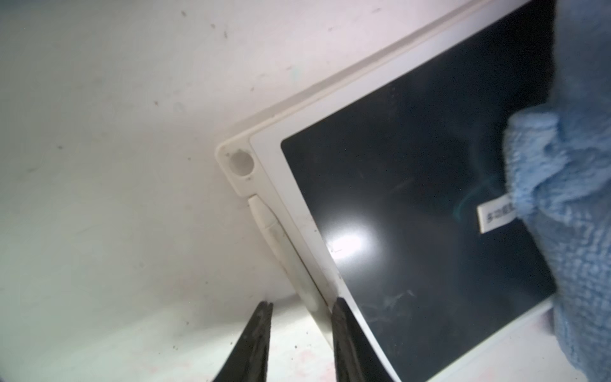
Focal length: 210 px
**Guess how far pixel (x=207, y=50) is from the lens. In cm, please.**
Approximately 6.4 cm.

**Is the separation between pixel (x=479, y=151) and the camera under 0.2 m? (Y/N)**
Y.

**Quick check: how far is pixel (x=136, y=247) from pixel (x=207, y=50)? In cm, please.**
Approximately 6.5 cm.

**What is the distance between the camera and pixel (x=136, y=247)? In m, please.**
Approximately 0.073 m.

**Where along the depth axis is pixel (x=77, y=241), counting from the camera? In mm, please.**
Approximately 70 mm.

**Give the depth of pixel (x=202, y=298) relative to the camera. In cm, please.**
Approximately 8.0 cm.

